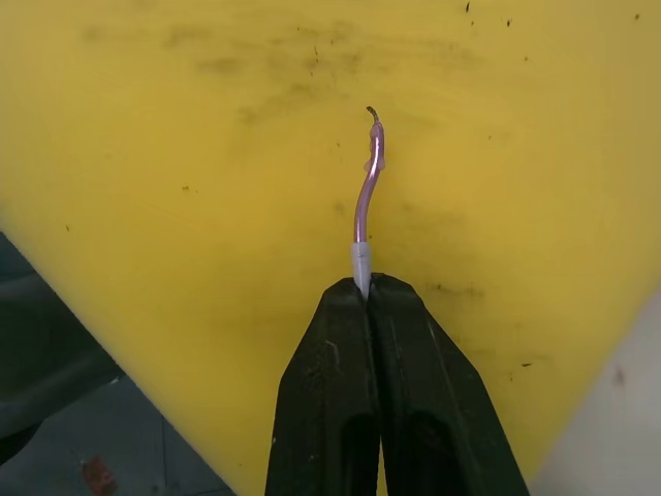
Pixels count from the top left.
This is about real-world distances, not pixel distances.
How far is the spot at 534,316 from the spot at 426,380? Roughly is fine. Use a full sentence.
The distance separating the spot at 534,316 and the spot at 426,380 is roughly 5 centimetres.
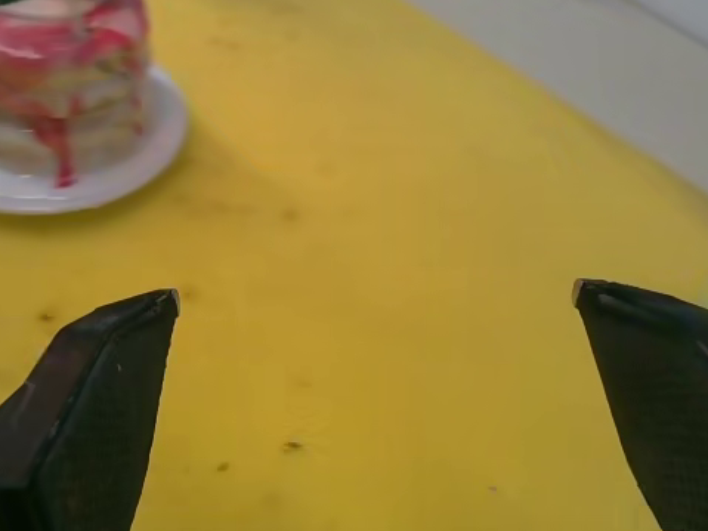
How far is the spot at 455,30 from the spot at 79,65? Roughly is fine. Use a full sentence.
The distance separating the spot at 455,30 and the spot at 79,65 is roughly 31 centimetres.
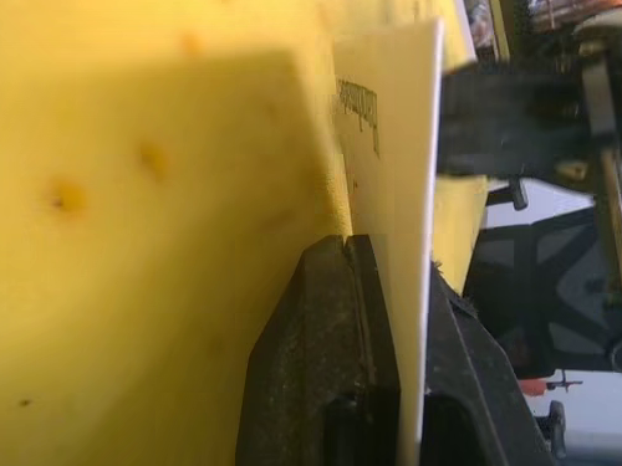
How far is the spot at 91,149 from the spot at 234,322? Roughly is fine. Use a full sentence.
The distance separating the spot at 91,149 and the spot at 234,322 is roughly 3 centimetres.
